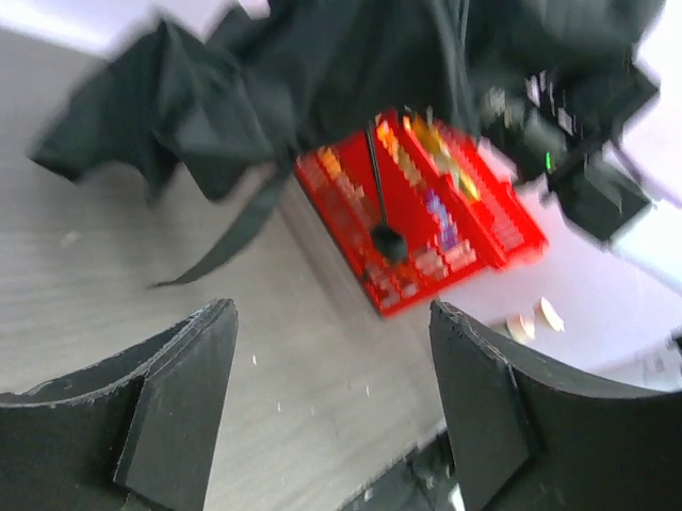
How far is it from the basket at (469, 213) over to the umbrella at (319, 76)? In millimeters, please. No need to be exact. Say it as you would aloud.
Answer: Three hundred thirty-nine millimetres.
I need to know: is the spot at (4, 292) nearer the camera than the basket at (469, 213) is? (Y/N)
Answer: Y.
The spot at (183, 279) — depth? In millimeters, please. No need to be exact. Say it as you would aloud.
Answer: Four hundred sixty-three millimetres.
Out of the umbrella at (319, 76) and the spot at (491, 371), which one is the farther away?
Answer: The umbrella at (319, 76).
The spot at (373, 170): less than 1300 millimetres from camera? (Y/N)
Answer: Y.
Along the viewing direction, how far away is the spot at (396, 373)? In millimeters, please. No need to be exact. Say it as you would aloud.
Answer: Six hundred sixty-four millimetres.
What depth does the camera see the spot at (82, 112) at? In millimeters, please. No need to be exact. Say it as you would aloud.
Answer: Three hundred forty-one millimetres.
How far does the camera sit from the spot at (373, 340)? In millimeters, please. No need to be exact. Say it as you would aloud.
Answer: Six hundred seventy millimetres.
